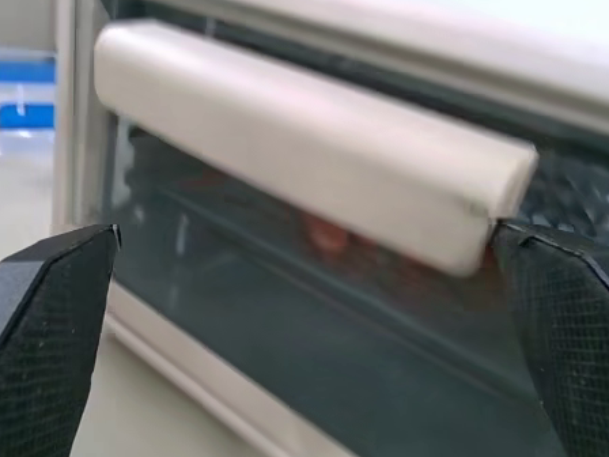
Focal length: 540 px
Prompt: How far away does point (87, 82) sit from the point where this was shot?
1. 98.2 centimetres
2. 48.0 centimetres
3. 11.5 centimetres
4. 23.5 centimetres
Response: 4

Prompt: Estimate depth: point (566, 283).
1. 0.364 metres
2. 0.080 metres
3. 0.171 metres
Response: 2

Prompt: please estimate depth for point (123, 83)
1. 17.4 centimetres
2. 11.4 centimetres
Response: 1

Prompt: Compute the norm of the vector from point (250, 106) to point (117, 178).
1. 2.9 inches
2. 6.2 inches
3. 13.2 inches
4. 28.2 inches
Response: 2

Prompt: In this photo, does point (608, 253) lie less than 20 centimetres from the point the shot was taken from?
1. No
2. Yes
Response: 2

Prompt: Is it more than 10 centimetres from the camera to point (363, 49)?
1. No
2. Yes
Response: 2

